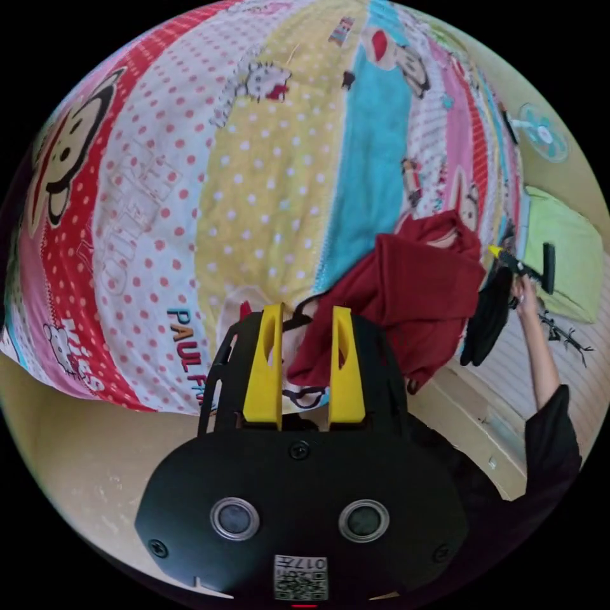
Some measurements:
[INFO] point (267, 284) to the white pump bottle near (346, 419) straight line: no white pump bottle in this image
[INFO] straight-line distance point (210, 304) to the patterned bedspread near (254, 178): 4.2 in
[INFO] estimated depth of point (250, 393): 2.7 in
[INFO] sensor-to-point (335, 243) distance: 6.3 in
